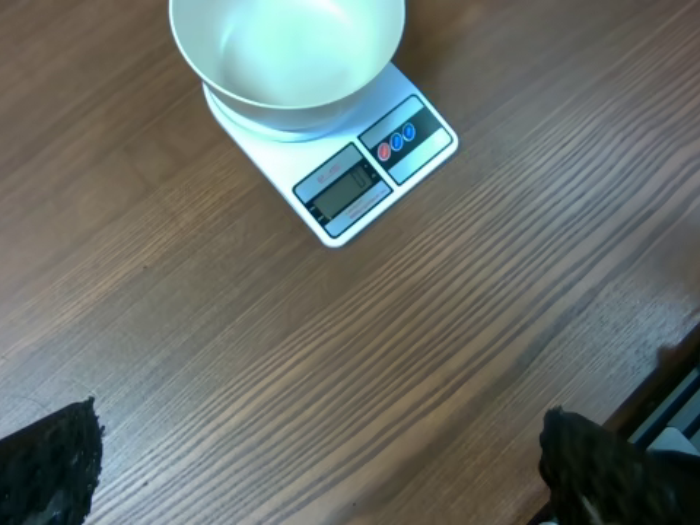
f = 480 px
1. Distance, please: fingertips to the display at 347,188.
approx. 31.4 cm
